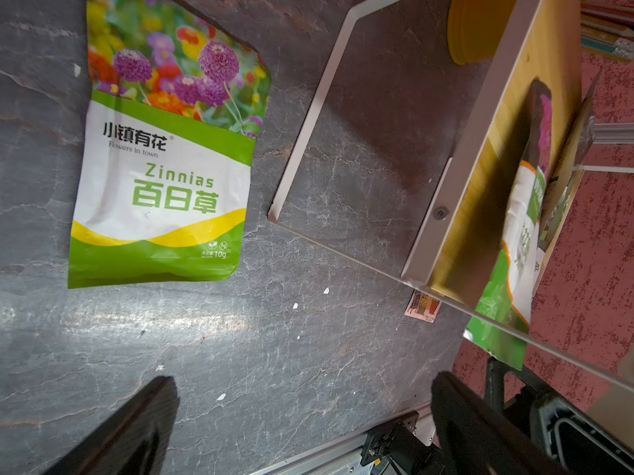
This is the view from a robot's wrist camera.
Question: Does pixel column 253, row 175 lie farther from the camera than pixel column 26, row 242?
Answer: Yes

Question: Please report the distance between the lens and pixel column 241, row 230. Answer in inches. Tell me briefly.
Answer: 9.3 in, roughly.

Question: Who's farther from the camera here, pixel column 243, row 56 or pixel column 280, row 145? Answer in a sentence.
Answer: Pixel column 280, row 145 is the more distant one.

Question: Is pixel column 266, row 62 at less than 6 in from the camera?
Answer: No

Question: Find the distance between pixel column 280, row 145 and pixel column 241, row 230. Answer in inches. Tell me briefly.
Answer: About 3.2 in.

